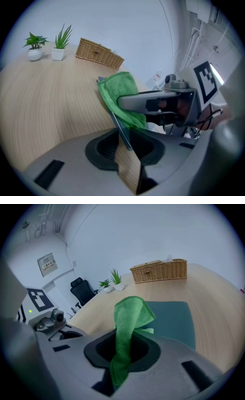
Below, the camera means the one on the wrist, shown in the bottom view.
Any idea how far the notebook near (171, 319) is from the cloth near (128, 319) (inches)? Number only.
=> 3.9
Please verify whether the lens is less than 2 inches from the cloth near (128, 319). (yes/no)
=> No.
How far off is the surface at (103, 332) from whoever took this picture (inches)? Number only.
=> 3.1
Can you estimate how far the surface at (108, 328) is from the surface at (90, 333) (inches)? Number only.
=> 2.8
